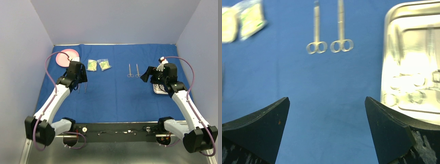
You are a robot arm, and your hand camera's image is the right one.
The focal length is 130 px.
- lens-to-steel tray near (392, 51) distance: 29cm
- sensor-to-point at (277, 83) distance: 38cm
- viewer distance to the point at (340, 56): 33cm
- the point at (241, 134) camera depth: 7cm
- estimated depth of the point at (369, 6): 31cm
